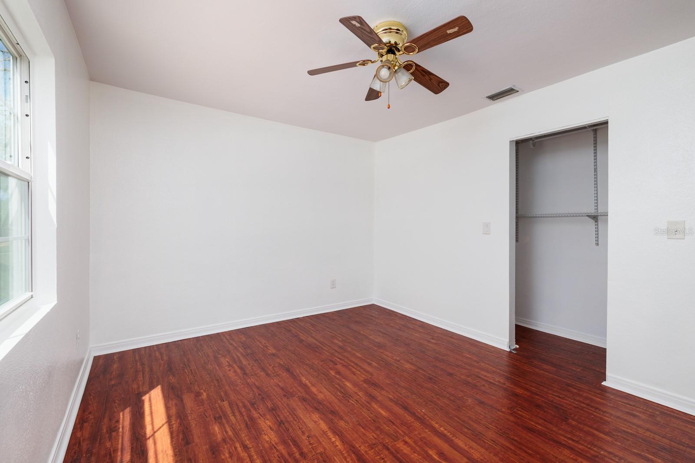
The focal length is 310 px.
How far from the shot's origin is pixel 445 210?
380cm

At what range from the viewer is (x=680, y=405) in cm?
213

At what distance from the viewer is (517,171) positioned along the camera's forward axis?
3797 mm

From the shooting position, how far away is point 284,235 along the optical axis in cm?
402

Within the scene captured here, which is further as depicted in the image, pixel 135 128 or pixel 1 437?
pixel 135 128

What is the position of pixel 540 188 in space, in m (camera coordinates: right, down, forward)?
(2.29, -0.52, 3.73)

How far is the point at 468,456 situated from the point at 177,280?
118 inches

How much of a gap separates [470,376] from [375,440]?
116 cm

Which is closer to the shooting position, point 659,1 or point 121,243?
point 659,1

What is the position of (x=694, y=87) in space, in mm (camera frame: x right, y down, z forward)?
(2303, -960, 2082)

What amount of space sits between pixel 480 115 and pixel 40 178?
365 cm

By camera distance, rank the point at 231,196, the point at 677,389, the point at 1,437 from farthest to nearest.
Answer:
the point at 231,196, the point at 677,389, the point at 1,437

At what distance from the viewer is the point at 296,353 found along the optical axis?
3012 mm

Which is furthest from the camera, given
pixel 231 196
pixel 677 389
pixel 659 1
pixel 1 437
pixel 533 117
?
pixel 231 196

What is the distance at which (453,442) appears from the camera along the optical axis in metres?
1.82

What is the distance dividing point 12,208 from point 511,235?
3643mm

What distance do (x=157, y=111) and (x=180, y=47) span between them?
1.17 metres

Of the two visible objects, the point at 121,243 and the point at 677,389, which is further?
the point at 121,243

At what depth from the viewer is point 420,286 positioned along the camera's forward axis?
4.13 metres

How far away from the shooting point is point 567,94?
106 inches

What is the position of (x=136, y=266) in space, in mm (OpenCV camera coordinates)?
(-2076, 341, 3080)

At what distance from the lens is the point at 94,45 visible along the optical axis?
2260mm

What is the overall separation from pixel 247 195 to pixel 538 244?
3.53 m
